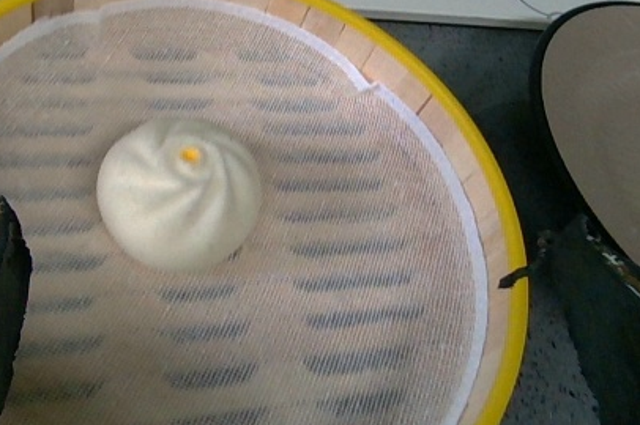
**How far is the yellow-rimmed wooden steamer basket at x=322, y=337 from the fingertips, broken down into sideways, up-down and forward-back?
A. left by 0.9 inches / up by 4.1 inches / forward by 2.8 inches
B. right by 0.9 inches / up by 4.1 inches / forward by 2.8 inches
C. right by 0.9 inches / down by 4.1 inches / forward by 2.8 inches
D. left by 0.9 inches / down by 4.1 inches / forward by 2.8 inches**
C

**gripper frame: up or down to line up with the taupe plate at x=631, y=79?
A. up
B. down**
B

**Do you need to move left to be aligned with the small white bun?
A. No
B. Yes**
B

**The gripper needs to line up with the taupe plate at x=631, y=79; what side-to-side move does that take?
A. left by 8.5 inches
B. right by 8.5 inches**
B

